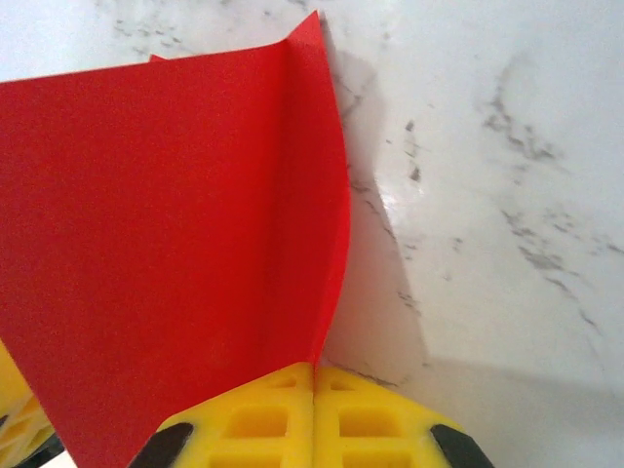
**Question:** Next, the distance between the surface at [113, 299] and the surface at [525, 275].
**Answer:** 87 millimeters

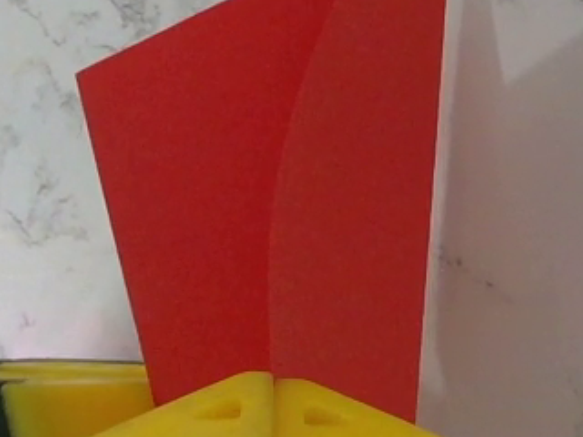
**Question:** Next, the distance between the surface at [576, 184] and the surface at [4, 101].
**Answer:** 303 millimeters

